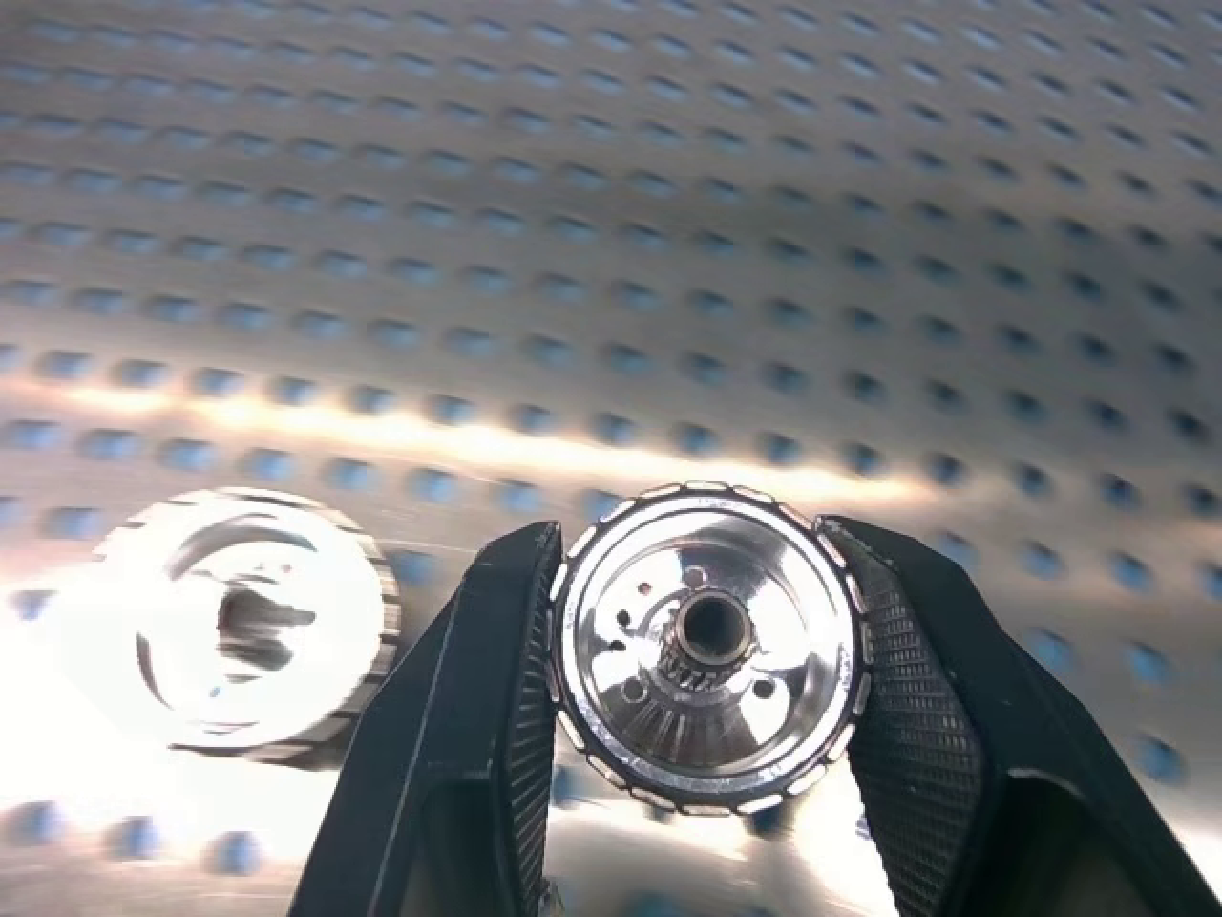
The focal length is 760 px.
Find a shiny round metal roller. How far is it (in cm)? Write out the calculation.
Position in the image: (711, 686)
Opposite edges: (706, 483), (713, 812)
Size in the image = sqrt((713 - 706)^2 + (812 - 483)^2) = 329 px
Actual size ≈ 3.7 cm
Distance from the camera = focal length * actual size / size in the image = 760 * 3.7 / 329 = 8.5 cm
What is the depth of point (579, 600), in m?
0.09
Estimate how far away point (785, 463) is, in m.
0.17
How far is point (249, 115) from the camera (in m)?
0.21
